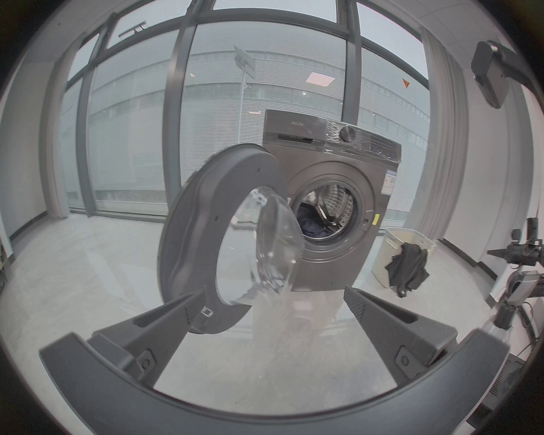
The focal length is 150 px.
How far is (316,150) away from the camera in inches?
18.87

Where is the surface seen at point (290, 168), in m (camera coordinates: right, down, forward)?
(0.067, -0.172, 0.508)

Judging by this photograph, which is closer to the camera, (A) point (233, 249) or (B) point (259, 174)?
(A) point (233, 249)

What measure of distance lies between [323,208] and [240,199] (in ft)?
2.45

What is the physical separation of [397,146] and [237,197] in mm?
687

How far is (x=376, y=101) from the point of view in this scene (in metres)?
0.97

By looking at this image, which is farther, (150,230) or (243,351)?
(150,230)

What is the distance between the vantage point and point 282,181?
0.41 m

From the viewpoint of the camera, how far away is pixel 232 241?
232 mm

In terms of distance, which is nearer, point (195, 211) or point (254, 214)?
point (195, 211)

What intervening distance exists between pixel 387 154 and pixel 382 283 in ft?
2.76

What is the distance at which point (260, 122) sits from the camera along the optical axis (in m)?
1.06

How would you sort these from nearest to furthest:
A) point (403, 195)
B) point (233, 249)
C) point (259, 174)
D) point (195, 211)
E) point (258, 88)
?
point (195, 211) → point (233, 249) → point (259, 174) → point (258, 88) → point (403, 195)

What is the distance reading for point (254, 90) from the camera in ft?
3.15

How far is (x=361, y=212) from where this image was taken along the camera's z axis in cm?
58.9

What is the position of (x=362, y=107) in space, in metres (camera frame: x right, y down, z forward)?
(0.819, -0.991, 1.000)

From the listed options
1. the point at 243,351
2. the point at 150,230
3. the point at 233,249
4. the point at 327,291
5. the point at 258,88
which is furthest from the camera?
the point at 150,230

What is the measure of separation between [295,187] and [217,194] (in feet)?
1.30

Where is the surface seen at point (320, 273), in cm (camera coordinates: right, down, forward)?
(25.4, 29.1, 70.9)

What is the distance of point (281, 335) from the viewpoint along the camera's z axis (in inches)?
21.11

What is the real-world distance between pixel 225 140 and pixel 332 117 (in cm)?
93.1

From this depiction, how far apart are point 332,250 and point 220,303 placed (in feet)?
1.84

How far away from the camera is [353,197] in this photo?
57.5 centimetres
